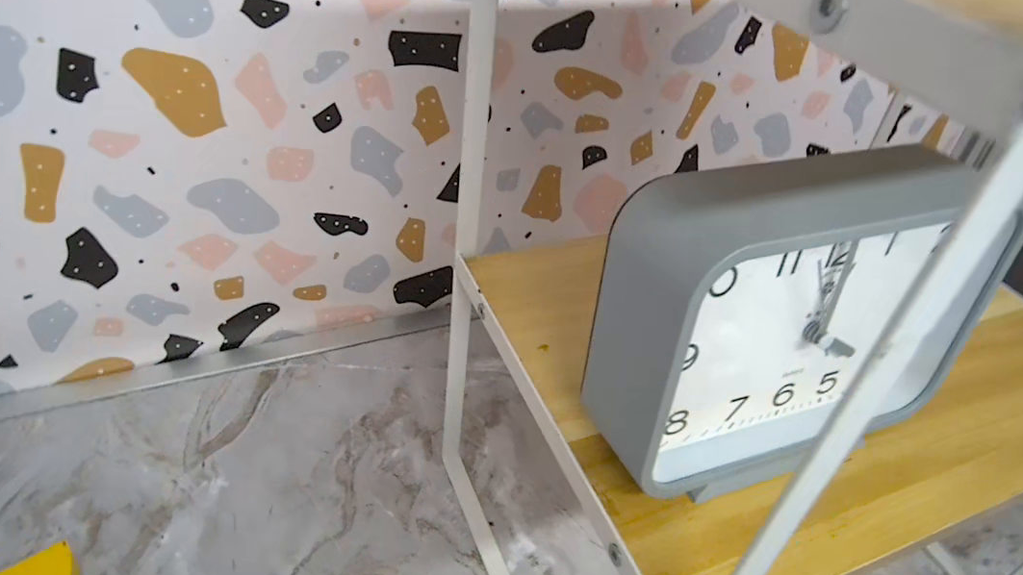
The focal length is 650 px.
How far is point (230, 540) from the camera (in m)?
0.38
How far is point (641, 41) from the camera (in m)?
0.51
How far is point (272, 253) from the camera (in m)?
0.48
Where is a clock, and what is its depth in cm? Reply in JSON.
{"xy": [763, 261], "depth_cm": 18.1}
